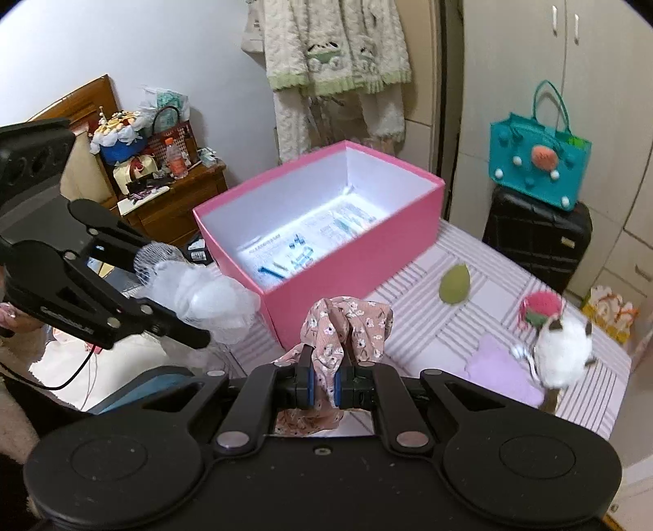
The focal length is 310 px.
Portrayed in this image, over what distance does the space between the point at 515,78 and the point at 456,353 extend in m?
0.90

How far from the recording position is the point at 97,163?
2.952 ft

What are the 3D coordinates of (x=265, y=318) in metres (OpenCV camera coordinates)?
(-0.059, 0.038, 0.312)

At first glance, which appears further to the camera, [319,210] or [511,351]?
[319,210]

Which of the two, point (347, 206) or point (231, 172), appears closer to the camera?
point (347, 206)

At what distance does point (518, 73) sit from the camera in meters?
0.62

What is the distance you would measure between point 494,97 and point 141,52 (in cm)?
138.8

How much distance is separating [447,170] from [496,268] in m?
1.08

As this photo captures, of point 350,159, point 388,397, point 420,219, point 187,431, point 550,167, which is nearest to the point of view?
point 187,431

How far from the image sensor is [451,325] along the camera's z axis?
33.9 cm

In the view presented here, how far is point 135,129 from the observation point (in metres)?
0.89

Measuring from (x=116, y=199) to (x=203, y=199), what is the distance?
15.01 inches

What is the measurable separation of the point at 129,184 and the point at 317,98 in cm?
98.8

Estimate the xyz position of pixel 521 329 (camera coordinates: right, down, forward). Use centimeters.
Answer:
(24.9, 5.8, 32.0)

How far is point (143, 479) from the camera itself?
3.9cm

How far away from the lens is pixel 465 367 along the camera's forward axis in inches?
11.78

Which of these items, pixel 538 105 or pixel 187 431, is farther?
pixel 538 105

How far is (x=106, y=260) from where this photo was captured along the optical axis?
18.3 cm

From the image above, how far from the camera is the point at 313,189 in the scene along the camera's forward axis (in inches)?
19.20

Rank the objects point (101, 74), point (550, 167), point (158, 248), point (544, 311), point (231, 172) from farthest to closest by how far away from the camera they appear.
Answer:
point (231, 172) → point (101, 74) → point (550, 167) → point (544, 311) → point (158, 248)

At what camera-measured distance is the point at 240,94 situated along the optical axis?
127.3 cm

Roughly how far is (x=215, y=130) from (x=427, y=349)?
144.3cm

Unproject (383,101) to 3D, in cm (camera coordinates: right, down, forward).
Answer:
(25.1, -73.6, 106.7)
